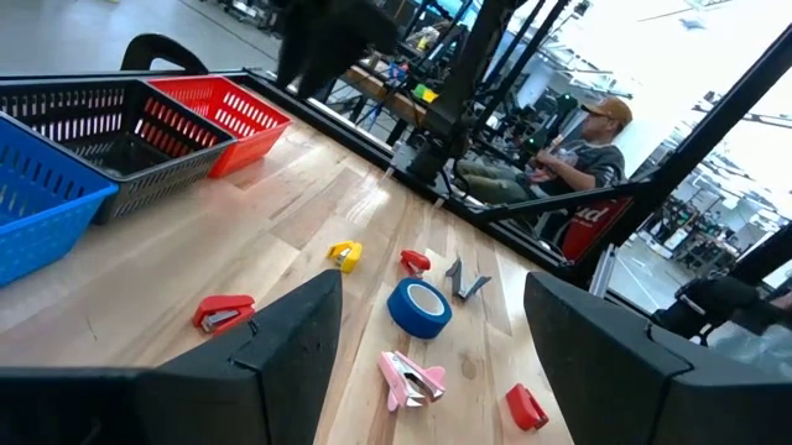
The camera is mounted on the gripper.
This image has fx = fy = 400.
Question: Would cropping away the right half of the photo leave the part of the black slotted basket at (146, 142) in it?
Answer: yes

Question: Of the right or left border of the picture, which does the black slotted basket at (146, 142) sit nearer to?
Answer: left

